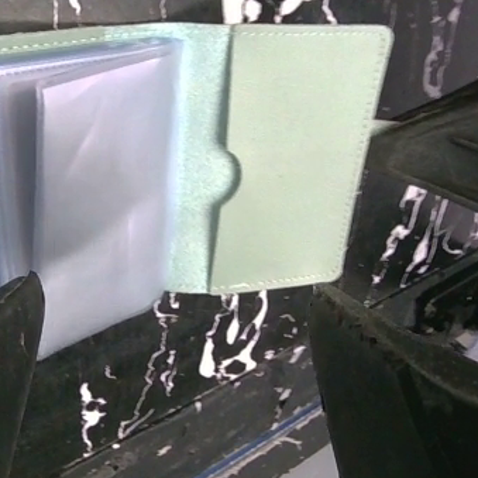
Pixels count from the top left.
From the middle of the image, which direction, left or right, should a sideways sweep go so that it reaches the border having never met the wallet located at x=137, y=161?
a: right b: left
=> a
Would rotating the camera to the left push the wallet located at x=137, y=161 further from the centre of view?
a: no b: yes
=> a
